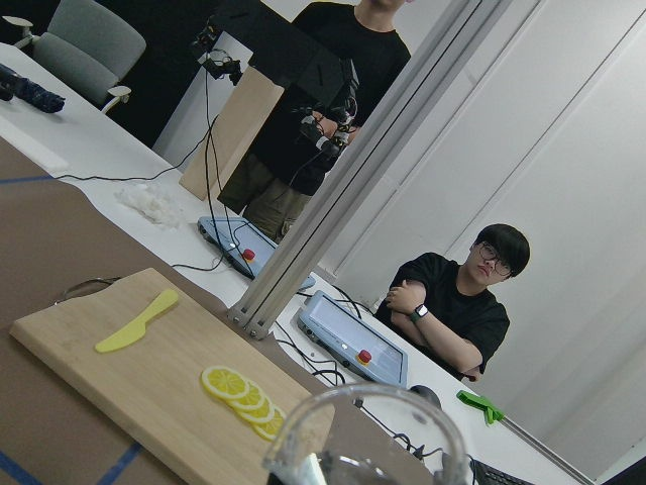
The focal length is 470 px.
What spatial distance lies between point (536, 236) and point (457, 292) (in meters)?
1.01

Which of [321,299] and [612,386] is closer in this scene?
[321,299]

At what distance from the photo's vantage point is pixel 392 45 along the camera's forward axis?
1596 millimetres

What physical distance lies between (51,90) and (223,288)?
86.6cm

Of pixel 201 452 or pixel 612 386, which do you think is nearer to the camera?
pixel 201 452

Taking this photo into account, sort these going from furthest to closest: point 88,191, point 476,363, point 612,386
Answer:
point 612,386, point 476,363, point 88,191

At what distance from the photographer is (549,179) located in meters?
2.39

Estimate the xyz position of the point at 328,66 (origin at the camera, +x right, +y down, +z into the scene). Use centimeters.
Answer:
(1.1, -45.5, 121.6)

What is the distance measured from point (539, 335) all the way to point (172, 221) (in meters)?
2.20

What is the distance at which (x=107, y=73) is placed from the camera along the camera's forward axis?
2.39 metres

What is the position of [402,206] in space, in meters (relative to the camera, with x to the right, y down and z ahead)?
(0.426, -0.187, 2.547)

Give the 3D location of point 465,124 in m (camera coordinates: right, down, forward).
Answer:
(0.729, -0.598, 2.403)

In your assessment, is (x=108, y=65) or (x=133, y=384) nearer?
(x=133, y=384)

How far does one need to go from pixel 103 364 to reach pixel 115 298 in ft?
0.38

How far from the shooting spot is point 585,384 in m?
2.28

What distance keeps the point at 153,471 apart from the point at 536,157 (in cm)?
239.7

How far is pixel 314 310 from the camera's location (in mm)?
1125

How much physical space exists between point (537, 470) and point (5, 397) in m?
1.25

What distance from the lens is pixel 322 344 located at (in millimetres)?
1060

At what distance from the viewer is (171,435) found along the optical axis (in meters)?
0.45

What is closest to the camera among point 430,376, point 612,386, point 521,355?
point 430,376

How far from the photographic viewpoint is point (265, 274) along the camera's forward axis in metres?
0.69

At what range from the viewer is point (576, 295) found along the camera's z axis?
2493 millimetres
